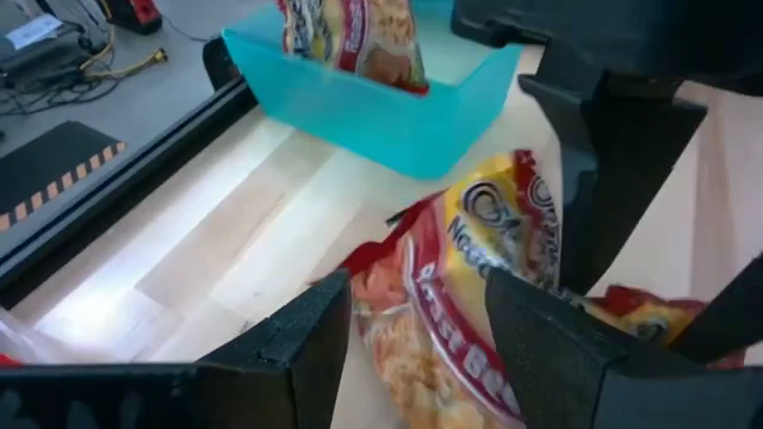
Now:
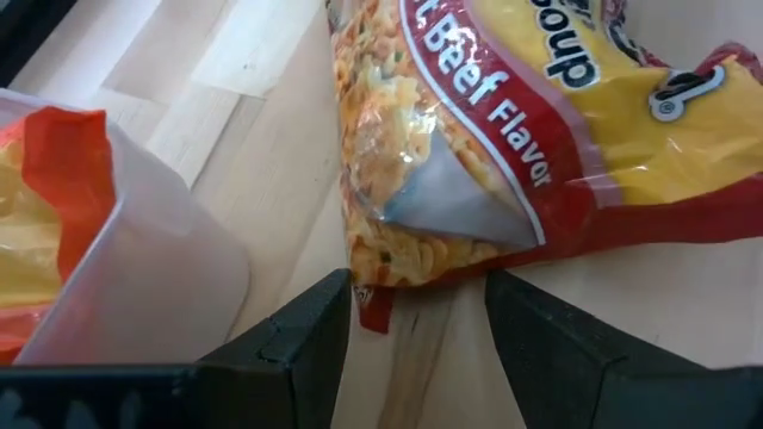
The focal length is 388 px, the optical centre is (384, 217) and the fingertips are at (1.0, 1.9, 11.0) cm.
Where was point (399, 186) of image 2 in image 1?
out of view
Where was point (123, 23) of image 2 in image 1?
[169, 232]
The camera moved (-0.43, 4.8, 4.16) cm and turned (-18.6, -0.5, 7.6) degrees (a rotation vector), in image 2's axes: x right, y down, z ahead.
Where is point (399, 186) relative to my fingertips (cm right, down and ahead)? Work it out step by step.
Same point in image 1: out of view, so can't triangulate
Depth by eye ≈ 9.3 cm
Right of the camera = (x - centre x) · depth / focal length = (399 - 384) · 9.3 / 388 = 0.4 cm
Down from the camera = (y - centre y) · depth / focal length = (186 - 217) · 9.3 / 388 = -0.7 cm
Offset = (right, down, depth) - fingertips = (0.4, -0.7, 9.3) - (1.0, 1.9, 11.0) = (-0.6, -2.6, -1.7) cm
Would closing now pinch that exact spot? no
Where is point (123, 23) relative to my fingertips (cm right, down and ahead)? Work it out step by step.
Same point in image 1: (169, 232)
Lens distortion: small
With the camera's turn undone = (169, 232) rotated by (18.6, 0.5, -7.6) degrees = (163, 133)
Shift in y = 133 - 23 = 110 px
Pixels from centre = 133 - 217 = -84 px
Depth = (focal length · move down - pixels from centre · move ahead) / shift = (388 · 4.8 - (-84) · 4.16) / 110 = (1862.4 - (-349.44)) / 110 = 2211.84 / 110 = 20.1 cm
Right of the camera ≈ -13.8 cm
Down from the camera ≈ -10.3 cm
Offset = (right, down, depth) - fingertips = (-13.8, -10.3, 20.1) - (1.0, 1.9, 11.0) = (-14.8, -12.2, 9.1) cm
Would closing now pinch that exact spot? no
